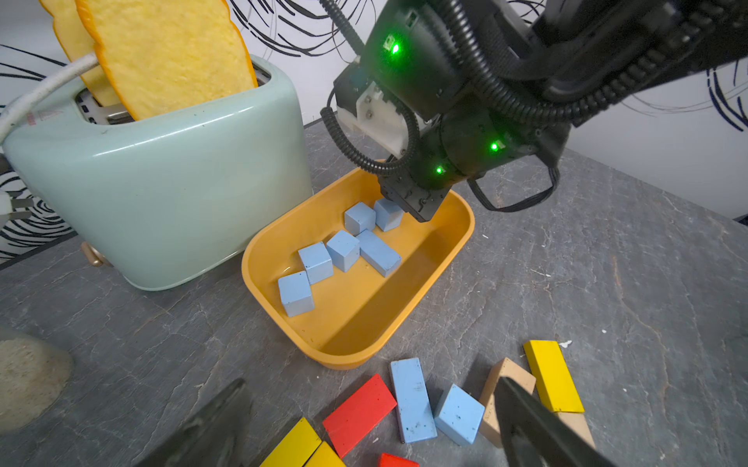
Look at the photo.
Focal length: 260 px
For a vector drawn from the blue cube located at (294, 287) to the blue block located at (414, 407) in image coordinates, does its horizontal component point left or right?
Right
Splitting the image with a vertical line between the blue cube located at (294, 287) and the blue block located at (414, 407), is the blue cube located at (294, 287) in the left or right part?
Left
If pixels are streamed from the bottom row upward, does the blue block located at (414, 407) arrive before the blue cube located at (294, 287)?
Yes
